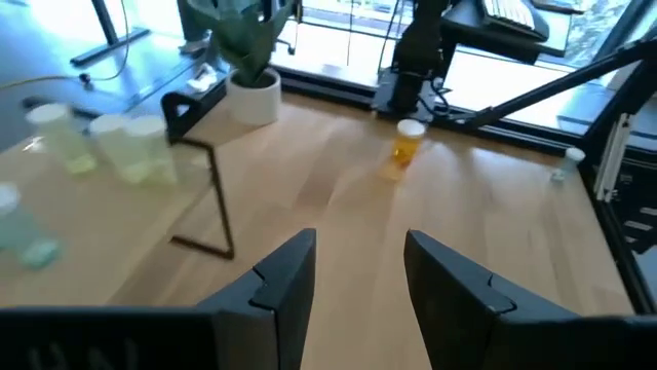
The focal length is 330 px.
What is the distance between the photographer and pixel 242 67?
22.55 inches

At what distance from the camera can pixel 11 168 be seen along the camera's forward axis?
303mm

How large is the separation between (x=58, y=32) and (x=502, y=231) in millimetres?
3733

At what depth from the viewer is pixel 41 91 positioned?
216.6 centimetres

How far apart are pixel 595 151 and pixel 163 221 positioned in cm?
73.2

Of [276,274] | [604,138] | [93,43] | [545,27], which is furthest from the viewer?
[93,43]

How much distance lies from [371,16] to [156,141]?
2.378 metres

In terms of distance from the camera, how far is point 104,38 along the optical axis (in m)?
2.773

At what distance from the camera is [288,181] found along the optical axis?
0.540 metres

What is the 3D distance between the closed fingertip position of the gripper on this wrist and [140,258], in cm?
21.3

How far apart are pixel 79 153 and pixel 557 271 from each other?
586 mm

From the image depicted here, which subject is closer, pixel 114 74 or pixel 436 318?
pixel 436 318

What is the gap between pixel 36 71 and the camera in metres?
2.325

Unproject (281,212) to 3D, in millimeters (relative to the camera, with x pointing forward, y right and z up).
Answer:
(493, -73, -35)

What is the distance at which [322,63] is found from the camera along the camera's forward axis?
0.829m

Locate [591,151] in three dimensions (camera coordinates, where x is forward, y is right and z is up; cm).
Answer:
(62.6, 49.6, 7.0)

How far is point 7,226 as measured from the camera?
0.208 metres

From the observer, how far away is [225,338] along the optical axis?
0.038 metres

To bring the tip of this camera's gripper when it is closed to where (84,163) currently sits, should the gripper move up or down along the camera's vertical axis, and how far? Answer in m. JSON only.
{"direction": "up", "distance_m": 0.042}

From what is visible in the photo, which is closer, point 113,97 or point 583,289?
point 583,289

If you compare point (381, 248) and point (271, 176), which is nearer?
point (381, 248)

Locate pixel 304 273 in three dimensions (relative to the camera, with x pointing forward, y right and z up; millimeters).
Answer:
(81, -7, -21)

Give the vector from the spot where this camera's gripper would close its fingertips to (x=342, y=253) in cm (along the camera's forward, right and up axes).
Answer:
(33.9, 0.5, -6.8)

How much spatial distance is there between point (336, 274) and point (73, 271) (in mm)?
273

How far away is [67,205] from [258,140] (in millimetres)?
358

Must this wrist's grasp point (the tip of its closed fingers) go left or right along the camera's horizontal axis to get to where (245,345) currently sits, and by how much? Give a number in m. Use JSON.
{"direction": "left", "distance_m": 0.022}

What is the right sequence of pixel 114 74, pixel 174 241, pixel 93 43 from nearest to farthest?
pixel 174 241 → pixel 114 74 → pixel 93 43
